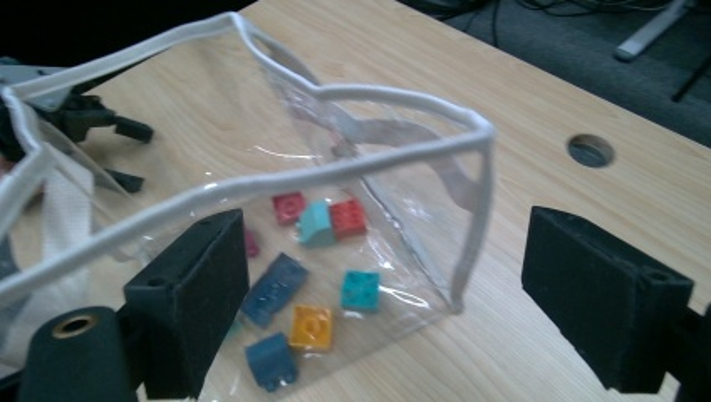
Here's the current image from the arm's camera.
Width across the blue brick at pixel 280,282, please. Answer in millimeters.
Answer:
about 33 mm
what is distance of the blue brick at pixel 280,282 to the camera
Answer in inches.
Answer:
about 13.2 in
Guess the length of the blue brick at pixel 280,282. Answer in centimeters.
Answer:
about 6.5 cm
